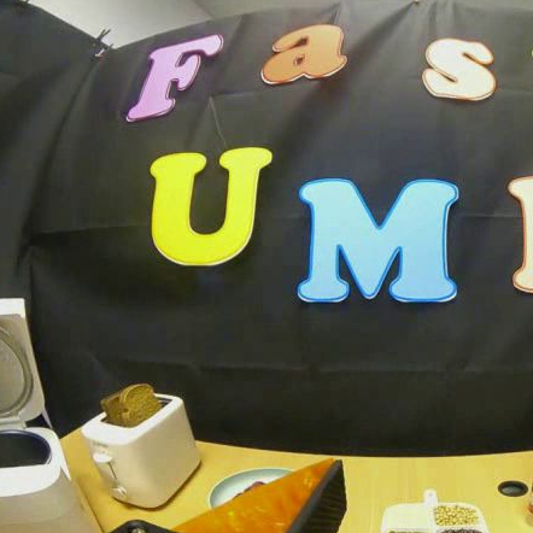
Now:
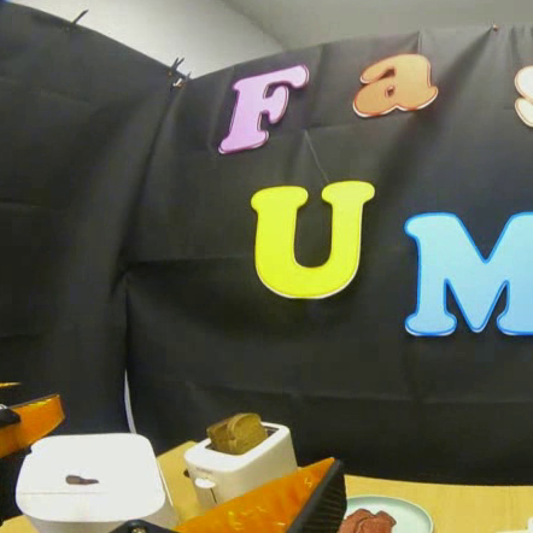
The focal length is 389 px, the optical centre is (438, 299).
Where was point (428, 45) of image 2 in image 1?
[346, 16]
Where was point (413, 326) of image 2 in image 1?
[305, 292]
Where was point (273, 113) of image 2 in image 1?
[182, 81]
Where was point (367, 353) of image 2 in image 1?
[260, 322]
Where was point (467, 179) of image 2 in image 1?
[366, 146]
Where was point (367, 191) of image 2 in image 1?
[264, 157]
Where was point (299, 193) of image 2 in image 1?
[198, 159]
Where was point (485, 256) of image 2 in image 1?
[379, 222]
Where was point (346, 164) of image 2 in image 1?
[247, 131]
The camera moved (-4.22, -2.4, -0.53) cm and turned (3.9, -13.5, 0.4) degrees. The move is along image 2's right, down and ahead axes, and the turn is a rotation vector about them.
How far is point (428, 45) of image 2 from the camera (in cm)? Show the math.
In image 1: (346, 16)
Lens distortion: too large to triangulate
Depth by eye ≈ 92.8 cm
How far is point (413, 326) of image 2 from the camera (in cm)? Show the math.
In image 1: (305, 292)
Lens distortion: too large to triangulate
Depth by eye ≈ 87.5 cm
